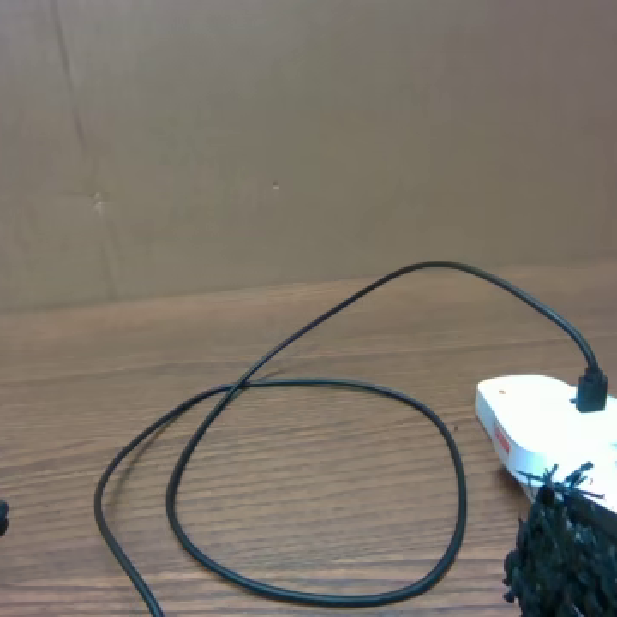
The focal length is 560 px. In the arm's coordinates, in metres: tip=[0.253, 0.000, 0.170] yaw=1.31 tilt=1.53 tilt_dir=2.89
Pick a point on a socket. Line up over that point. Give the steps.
Socket: at (559, 422)
Going straight down, the gripper lands: below the picture
Offset right in the picture ≈ 0.148 m
Offset up in the picture ≈ 0.172 m
Picture right, in the arm's axes = (cos(yaw), sin(yaw)) = (cos(1.31), sin(1.31)) = (0.258, 0.966)
Picture up, in the arm's axes = (-sin(yaw), cos(yaw)) = (-0.966, 0.258)
Move = offset right * picture right + offset up * picture up = 0.148 * (0.258, 0.966) + 0.172 * (-0.966, 0.258) = (-0.128, 0.187) m
Goal = tip + move = (0.253, 0.000) + (-0.128, 0.187) = (0.125, 0.187) m
Length of the move = sqrt((-0.128)^2 + 0.187^2) = 0.227 m
Lined up before the move (within 0.02 m)? 0.227 >= 0.02, so no
